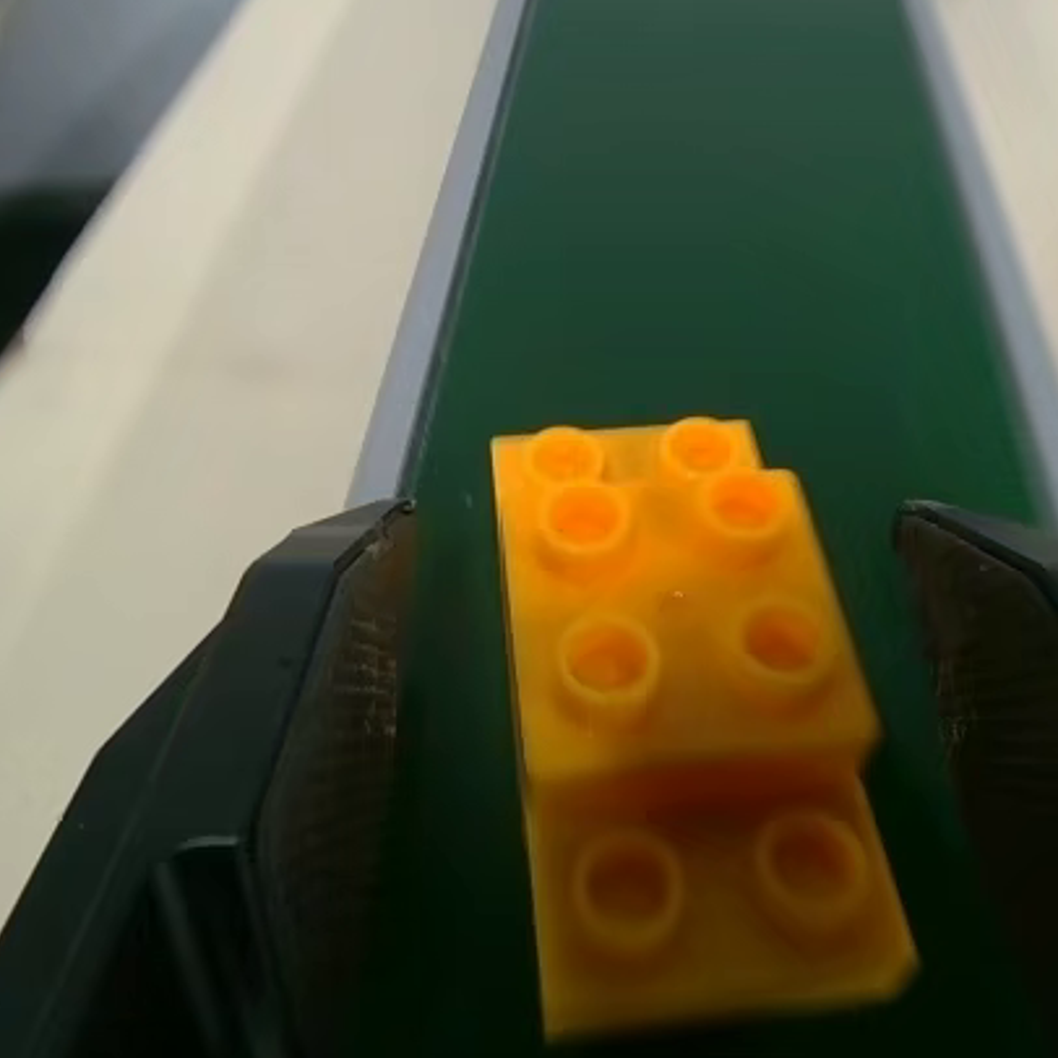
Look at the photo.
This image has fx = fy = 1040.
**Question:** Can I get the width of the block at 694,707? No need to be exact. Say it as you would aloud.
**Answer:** three centimetres

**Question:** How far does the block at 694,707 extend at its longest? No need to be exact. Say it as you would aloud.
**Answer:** six centimetres

